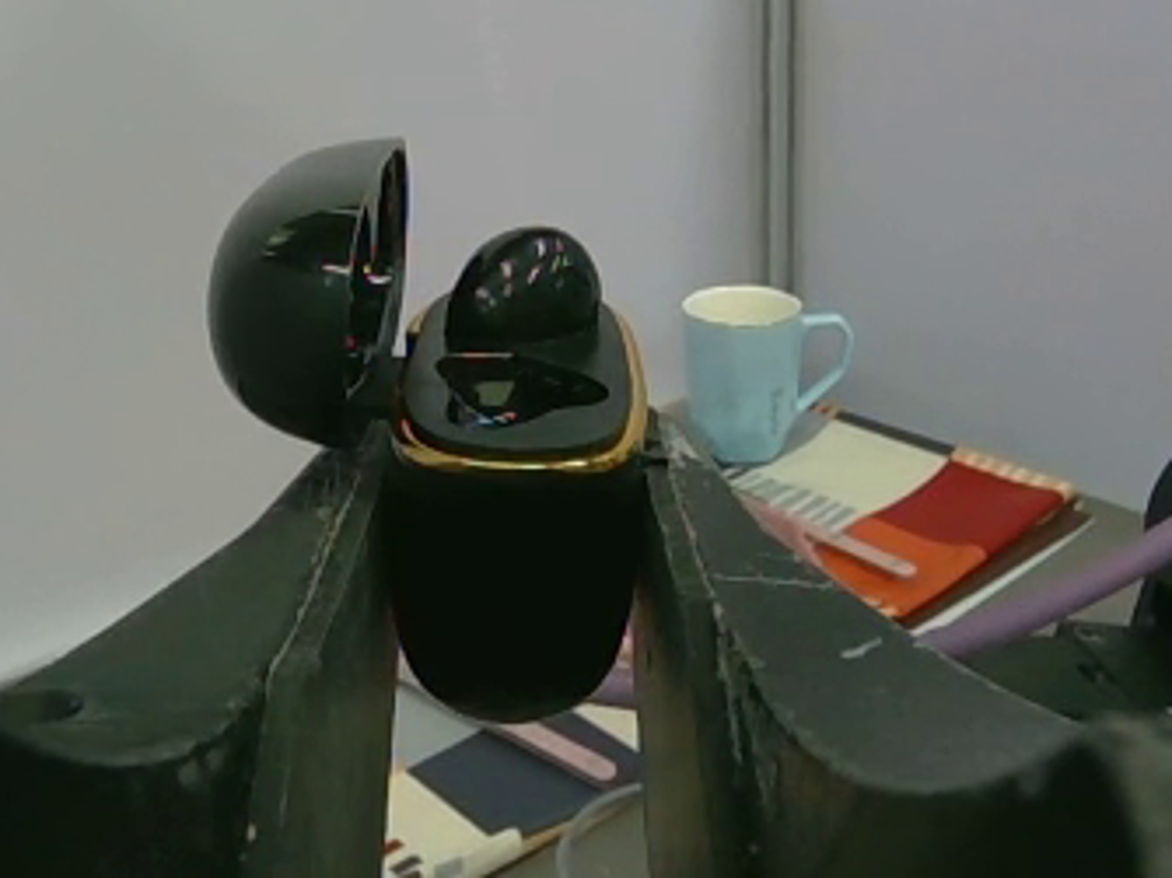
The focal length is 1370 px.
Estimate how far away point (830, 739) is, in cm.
6.7
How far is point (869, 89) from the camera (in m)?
1.044
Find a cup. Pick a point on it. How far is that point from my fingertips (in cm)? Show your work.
Where the fingertips would meet: at (516, 451), depth ≈ 14.9 cm
Cup: at (743, 327), depth ≈ 92.2 cm
Ahead = object depth - fingertip depth = 92.2 - 14.9 = 77.3 cm
Right of the fingertips ≈ 15.8 cm
Down from the fingertips ≈ 1.6 cm
Distance = sqrt(ahead^2 + right^2 + down^2) = sqrt(77.3^2 + 15.8^2 + 1.6^2) = 78.9 cm
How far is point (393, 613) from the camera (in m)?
0.127
